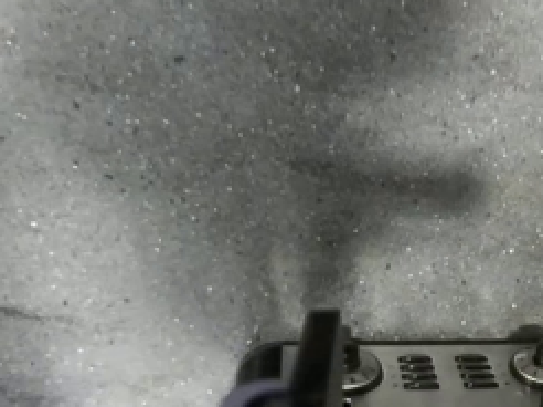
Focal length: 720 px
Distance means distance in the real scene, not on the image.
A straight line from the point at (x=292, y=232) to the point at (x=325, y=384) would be 362mm long.
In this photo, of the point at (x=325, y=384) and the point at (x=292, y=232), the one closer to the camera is the point at (x=325, y=384).
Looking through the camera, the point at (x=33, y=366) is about 533mm away.
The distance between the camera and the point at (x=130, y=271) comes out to 501mm.
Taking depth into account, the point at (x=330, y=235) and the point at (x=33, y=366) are 227mm apart.
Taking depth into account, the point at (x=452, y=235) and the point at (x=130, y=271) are 218mm apart.
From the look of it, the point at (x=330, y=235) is 488mm from the camera.
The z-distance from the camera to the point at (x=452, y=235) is 487mm.
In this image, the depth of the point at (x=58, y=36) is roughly 444mm.
